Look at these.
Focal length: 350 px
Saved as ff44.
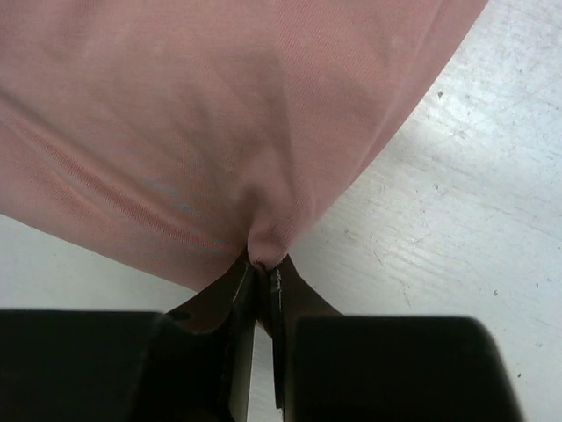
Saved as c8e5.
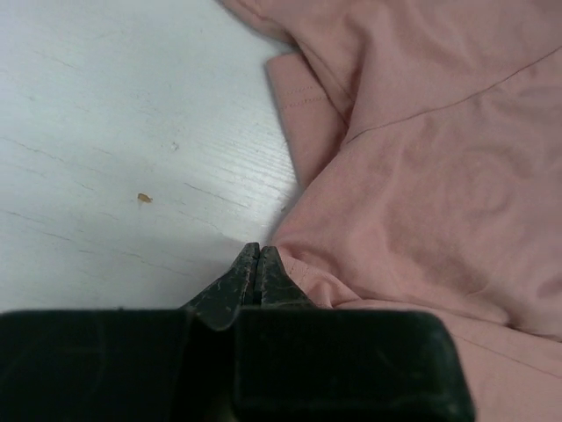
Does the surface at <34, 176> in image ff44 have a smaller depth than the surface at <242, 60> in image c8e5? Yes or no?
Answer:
Yes
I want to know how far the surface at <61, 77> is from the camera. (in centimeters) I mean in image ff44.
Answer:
13.4
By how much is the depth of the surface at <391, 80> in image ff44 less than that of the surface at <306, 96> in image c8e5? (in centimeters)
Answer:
6.2
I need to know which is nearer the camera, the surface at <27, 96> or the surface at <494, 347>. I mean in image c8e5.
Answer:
surface at <27, 96>
